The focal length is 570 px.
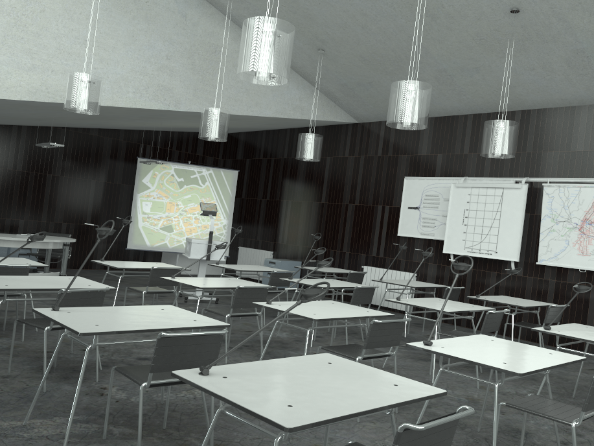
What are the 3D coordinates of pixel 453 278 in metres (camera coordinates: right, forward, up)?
(2.40, 8.78, -0.85)

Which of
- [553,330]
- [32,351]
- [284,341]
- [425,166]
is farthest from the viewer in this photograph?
[425,166]

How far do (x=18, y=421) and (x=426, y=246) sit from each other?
274 inches

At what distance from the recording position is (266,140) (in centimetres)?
1234

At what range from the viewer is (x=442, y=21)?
272 inches

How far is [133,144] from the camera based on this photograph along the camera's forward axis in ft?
38.8

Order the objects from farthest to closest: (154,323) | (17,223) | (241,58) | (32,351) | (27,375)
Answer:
1. (17,223)
2. (32,351)
3. (27,375)
4. (241,58)
5. (154,323)

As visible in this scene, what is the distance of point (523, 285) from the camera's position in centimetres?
799

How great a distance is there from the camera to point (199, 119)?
944 centimetres

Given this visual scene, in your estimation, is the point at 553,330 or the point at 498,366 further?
the point at 553,330

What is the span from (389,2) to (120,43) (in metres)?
3.40

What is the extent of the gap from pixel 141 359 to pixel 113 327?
2.09 meters

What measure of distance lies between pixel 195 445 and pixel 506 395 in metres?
2.92

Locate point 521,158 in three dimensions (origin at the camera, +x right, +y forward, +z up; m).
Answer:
(3.21, 8.18, 0.92)

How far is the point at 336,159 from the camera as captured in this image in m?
10.8

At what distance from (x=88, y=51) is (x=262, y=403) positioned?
20.4 ft

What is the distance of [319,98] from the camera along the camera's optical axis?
9.77 meters

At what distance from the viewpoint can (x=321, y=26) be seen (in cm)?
787

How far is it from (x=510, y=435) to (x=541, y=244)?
443 cm

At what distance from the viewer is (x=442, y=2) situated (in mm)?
6605

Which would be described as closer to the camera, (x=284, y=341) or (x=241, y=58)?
(x=241, y=58)

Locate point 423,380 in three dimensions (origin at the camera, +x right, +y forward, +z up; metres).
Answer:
(1.14, 5.18, -1.42)

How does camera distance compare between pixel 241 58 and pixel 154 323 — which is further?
pixel 241 58
